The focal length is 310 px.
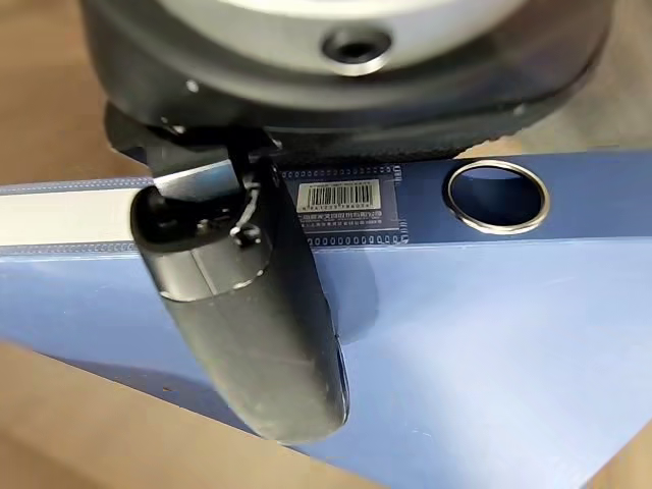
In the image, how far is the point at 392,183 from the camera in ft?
0.300

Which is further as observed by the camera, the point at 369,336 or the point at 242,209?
the point at 369,336

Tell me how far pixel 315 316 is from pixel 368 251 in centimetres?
2.3

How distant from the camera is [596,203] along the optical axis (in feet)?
0.272

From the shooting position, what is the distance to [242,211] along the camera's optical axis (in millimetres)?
55

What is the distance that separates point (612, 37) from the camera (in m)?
0.427

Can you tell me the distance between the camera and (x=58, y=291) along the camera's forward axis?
113mm

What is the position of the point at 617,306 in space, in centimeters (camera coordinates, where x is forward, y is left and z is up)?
(9.0, -8.7, -1.6)

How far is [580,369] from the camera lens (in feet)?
0.369

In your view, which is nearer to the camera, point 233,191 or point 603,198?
point 233,191

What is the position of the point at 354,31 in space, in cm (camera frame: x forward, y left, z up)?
(3.8, -0.4, 2.8)

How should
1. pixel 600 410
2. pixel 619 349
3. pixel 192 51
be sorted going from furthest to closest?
pixel 600 410
pixel 619 349
pixel 192 51

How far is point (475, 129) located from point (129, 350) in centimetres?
16.4

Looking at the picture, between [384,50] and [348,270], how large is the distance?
0.187ft

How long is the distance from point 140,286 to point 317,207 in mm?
68

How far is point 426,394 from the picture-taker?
0.139 meters

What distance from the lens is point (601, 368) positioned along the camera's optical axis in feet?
0.363

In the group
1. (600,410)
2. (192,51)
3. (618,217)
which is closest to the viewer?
(192,51)

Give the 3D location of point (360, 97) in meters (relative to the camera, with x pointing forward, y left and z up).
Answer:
(0.046, -0.005, 0.023)

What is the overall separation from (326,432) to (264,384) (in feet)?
0.105

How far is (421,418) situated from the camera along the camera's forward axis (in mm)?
158

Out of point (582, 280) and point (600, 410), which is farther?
point (600, 410)

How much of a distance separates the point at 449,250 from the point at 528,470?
207 millimetres
